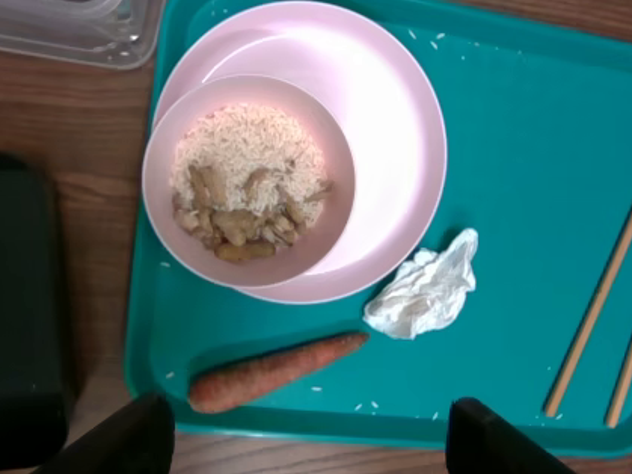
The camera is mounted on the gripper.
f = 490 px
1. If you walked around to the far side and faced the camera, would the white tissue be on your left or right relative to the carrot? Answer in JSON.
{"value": "left"}
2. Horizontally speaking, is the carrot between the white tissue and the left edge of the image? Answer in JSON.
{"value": "yes"}
